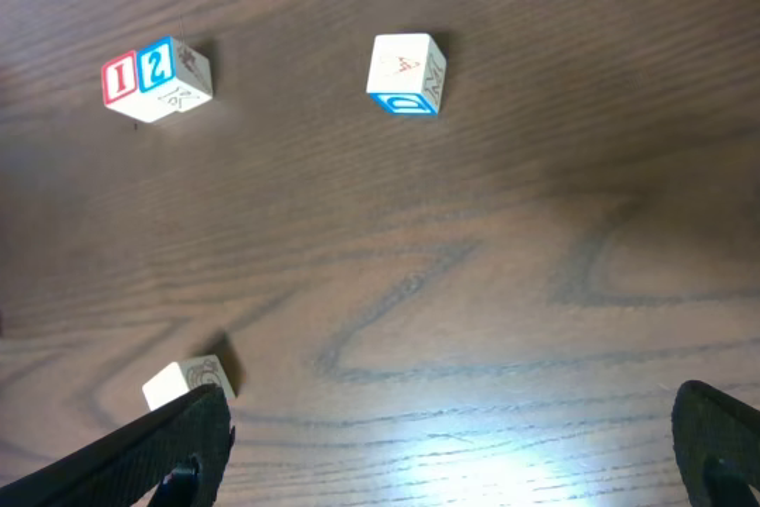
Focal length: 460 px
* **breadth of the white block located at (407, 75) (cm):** 4
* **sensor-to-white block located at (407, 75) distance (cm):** 22
